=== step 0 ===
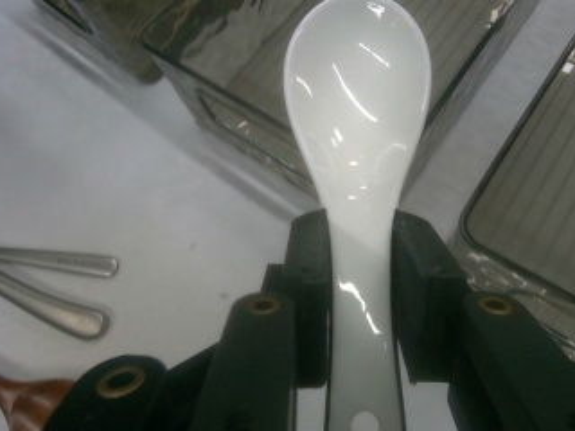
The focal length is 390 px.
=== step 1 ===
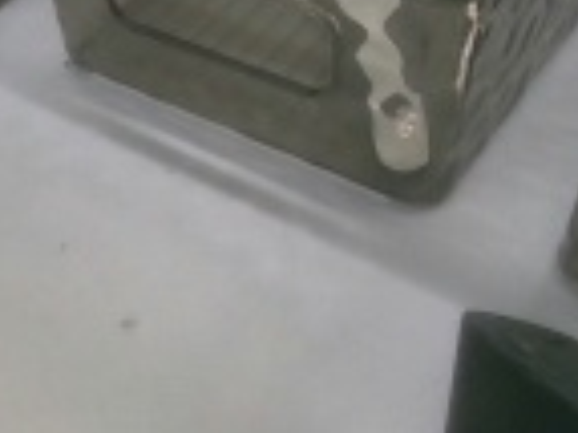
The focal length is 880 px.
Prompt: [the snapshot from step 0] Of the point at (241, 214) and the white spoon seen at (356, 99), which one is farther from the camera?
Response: the point at (241, 214)

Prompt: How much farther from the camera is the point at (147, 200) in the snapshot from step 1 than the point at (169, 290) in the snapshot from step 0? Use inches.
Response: 1.7 inches

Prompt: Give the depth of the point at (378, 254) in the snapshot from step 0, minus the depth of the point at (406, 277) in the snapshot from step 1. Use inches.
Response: -7.0 inches

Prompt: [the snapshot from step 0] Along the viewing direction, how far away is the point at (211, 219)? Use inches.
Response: approximately 9.9 inches

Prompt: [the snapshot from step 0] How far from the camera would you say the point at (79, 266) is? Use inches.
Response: approximately 10.0 inches

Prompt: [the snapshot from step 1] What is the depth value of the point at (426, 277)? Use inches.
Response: approximately 10.4 inches

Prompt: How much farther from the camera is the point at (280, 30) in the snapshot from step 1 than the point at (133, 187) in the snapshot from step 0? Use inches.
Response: 2.3 inches

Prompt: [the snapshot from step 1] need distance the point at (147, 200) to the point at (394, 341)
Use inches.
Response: approximately 3.6 inches

